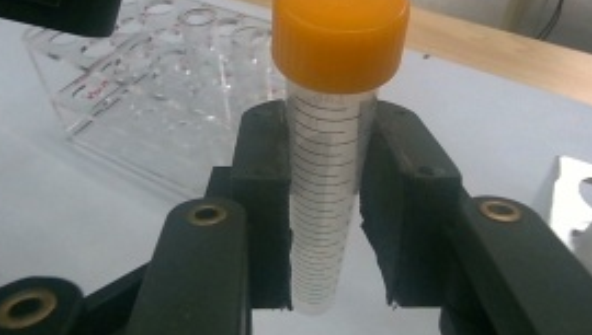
Q: distance between point column 472, row 169 and the orange-capped tube at pixel column 332, row 119?
Answer:
About 23 cm.
Q: distance between point column 424, row 235 and point column 104, row 64?
Answer:
About 20 cm.
Q: distance between point column 533, row 44 and point column 253, row 178?
Answer:
About 40 cm.
Q: distance between point column 255, row 20 and point column 349, row 53?
Answer:
About 21 cm.
